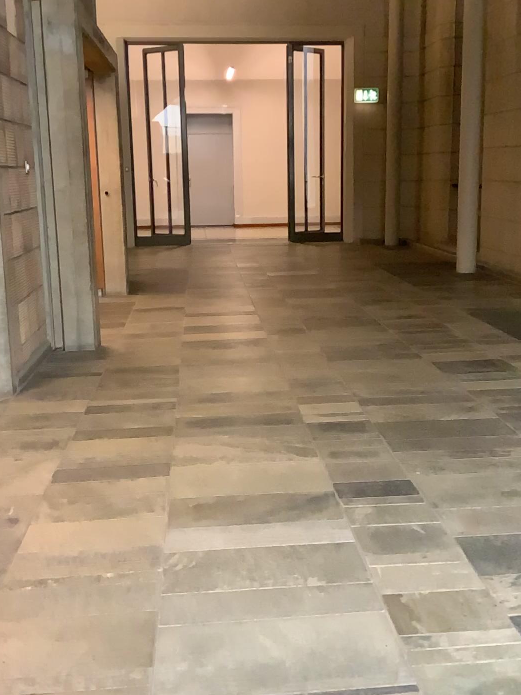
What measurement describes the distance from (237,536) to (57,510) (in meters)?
0.67

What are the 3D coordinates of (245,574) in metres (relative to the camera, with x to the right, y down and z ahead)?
(-0.04, 0.65, 2.34)

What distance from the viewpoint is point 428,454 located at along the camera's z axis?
3.25 m

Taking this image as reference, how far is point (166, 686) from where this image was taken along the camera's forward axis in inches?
72.9

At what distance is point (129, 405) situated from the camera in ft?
13.1

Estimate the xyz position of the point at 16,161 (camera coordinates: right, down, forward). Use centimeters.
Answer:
(-137, -104, 446)

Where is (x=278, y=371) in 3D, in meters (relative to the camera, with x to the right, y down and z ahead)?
(0.10, 0.14, 4.53)

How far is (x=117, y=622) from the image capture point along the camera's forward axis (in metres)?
2.11

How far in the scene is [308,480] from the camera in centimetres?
302

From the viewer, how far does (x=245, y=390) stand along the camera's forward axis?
4204 mm

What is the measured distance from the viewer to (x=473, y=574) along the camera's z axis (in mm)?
2313

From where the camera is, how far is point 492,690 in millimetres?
1808

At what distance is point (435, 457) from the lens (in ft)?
10.5

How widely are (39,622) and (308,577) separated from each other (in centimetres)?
74
